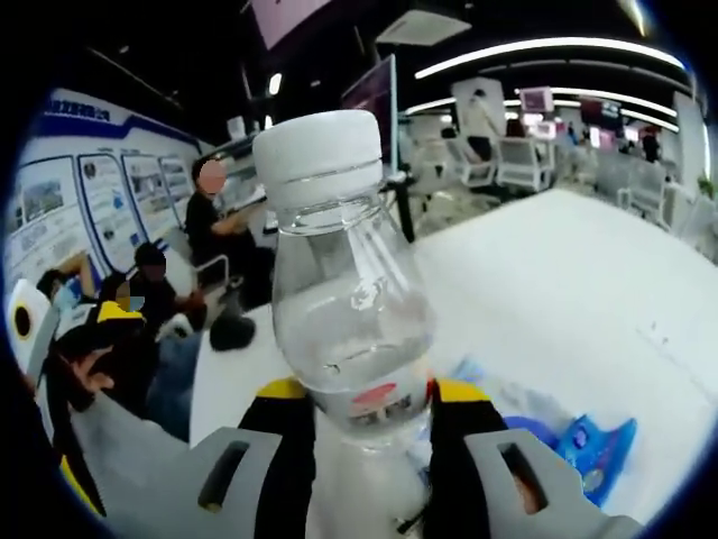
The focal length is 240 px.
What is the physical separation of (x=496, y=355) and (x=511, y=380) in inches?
1.72

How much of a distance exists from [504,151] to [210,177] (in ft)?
8.710

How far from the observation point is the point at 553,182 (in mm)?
2065

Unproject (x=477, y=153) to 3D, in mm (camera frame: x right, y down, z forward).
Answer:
(1263, -1438, 2370)

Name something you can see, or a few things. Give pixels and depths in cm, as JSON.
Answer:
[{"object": "bottle", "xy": [347, 292], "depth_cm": 5.8}]

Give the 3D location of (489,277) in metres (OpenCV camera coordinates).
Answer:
(0.188, 0.006, 0.346)

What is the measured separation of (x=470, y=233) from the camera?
487mm

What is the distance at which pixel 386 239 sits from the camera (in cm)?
6.3

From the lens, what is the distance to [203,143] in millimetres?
3192

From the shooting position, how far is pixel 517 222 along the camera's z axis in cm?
48.8

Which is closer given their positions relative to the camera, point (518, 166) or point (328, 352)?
point (328, 352)

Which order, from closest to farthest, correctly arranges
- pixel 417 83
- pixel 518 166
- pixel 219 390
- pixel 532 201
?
pixel 219 390, pixel 532 201, pixel 518 166, pixel 417 83

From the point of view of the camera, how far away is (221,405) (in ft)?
0.758

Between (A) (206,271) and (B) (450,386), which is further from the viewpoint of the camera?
(A) (206,271)

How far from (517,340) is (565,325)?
7.9 cm

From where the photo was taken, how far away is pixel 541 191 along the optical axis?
193.4cm

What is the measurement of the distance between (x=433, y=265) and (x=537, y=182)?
90.91 inches

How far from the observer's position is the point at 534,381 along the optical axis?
18.5cm
